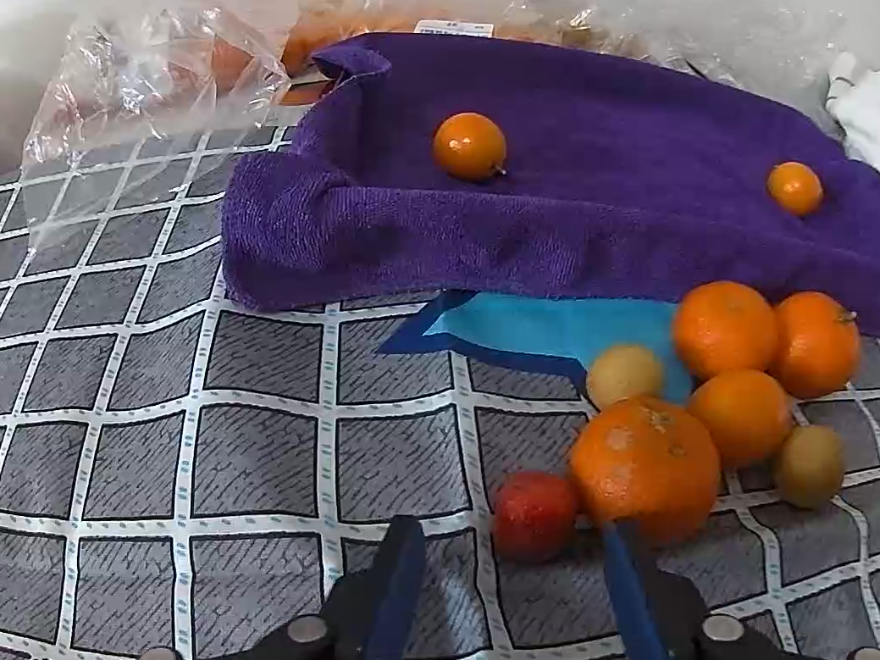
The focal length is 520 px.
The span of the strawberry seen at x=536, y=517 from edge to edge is 2.1 cm.
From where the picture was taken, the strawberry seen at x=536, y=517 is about 12.3 cm away.
